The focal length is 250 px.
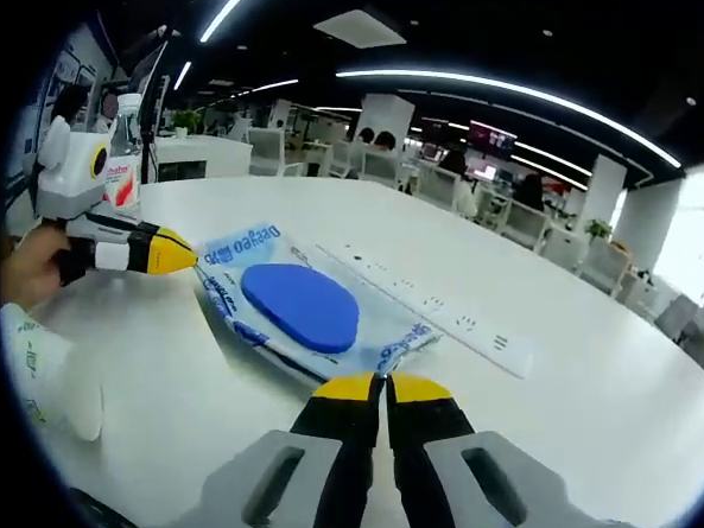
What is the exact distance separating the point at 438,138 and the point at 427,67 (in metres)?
1.49

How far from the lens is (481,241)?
0.56 meters

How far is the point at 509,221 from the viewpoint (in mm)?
2149

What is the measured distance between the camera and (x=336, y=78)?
4176mm

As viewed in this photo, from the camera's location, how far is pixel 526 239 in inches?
80.63

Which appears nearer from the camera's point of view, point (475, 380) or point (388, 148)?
point (475, 380)

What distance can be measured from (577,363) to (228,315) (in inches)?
14.56

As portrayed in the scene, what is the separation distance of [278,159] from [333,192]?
70.34 inches

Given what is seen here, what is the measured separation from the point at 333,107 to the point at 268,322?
17.935 feet

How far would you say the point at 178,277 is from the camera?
0.21m

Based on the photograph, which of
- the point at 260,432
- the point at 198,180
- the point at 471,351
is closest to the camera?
the point at 260,432

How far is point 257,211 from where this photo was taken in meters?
0.41

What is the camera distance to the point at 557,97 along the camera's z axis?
6.856 feet

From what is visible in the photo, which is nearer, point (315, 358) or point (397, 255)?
point (315, 358)

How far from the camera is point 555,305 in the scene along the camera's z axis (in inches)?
12.90

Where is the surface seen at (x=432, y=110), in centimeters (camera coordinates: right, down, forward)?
(162.8, -325.7, 444.1)

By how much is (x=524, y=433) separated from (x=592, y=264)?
2.66 meters

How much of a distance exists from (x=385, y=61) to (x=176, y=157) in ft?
13.00

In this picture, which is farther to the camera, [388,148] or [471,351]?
[388,148]

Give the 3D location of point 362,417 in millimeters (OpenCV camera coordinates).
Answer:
(2, 49, 71)

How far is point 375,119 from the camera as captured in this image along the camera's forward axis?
175.32 inches

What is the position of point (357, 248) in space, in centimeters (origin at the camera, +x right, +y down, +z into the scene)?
(0.8, -2.2, 35.6)

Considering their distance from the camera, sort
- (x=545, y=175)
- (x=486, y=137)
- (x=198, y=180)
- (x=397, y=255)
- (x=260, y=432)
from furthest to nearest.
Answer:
(x=545, y=175) > (x=486, y=137) > (x=198, y=180) > (x=397, y=255) > (x=260, y=432)
